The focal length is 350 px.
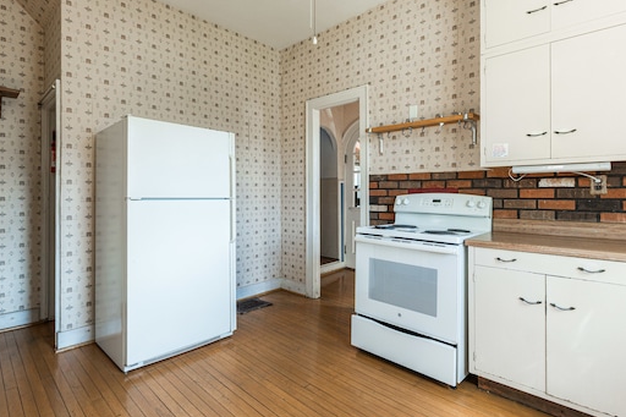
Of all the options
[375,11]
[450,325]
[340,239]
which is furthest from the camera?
[340,239]

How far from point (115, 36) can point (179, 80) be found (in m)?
0.62

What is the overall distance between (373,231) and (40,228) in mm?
3000

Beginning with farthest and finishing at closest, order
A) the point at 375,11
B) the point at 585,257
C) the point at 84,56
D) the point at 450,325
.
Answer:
the point at 375,11, the point at 84,56, the point at 450,325, the point at 585,257

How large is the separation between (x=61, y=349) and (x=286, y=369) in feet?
5.67

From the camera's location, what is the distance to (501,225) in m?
2.53

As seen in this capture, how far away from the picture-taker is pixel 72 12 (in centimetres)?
257

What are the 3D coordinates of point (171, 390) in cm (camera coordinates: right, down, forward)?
(-86, 110, 209)

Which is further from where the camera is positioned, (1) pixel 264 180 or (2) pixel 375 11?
(1) pixel 264 180

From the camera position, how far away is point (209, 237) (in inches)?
105

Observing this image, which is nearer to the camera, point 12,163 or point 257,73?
point 12,163

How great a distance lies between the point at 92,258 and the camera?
272cm

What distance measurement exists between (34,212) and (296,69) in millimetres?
3055

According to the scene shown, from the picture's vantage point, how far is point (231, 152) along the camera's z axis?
2.80 metres

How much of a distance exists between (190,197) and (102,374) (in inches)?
51.3

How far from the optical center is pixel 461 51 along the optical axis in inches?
107

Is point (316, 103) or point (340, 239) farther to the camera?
point (340, 239)

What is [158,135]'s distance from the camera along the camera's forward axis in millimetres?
2350

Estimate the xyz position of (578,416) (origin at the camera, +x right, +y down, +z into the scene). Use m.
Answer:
(1.35, 1.06, 1.86)

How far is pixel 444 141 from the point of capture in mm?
2831

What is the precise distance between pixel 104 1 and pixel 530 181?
352cm

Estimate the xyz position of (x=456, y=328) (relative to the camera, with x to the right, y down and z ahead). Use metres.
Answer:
(0.86, 0.72, 2.14)

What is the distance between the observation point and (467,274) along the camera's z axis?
218 centimetres
